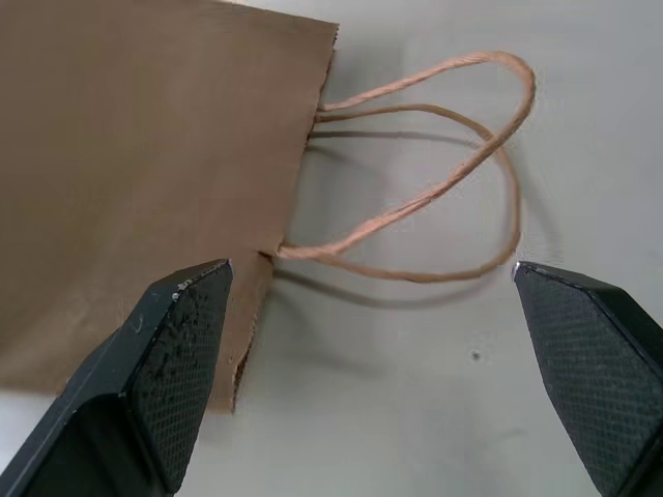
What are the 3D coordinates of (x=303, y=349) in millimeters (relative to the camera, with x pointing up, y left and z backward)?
(-35, 10, -142)

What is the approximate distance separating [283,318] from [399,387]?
0.047 m

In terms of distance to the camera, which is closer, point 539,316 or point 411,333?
point 539,316

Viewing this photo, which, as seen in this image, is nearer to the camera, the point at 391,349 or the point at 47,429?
the point at 47,429

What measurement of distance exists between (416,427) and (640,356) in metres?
0.076

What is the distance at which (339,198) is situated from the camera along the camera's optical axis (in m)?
0.173

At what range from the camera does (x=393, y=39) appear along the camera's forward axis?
0.217m

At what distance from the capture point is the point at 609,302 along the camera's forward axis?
7.1 centimetres

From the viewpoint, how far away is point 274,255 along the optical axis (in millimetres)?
154

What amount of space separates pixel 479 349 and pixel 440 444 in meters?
0.032

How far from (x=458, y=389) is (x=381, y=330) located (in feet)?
0.101

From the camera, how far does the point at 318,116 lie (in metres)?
0.200

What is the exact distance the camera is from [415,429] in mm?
123

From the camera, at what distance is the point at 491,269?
0.145m

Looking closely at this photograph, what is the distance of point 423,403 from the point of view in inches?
4.99

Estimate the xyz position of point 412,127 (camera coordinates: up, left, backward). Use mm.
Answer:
(54, -36, -184)

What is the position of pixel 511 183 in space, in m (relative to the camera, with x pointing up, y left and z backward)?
(0.026, -0.070, -0.161)

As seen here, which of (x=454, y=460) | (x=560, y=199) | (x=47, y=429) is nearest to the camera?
(x=47, y=429)

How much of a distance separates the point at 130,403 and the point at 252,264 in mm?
94

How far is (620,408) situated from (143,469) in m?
0.076

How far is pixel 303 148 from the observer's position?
0.179 metres

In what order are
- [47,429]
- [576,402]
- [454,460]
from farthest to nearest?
[454,460] > [576,402] > [47,429]

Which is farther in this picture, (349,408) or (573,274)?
(349,408)
